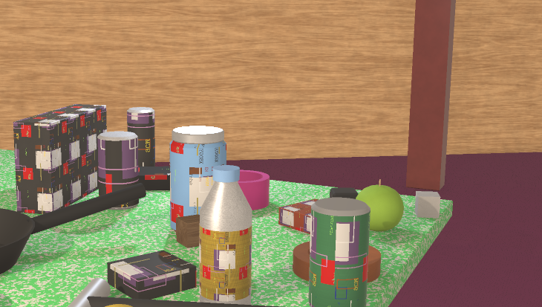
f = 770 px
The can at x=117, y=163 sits 124.8 cm from the camera.
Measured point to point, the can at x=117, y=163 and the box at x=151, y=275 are 39.3 cm apart.
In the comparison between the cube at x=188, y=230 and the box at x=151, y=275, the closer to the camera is the box.
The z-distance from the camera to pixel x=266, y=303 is 88.8 cm.
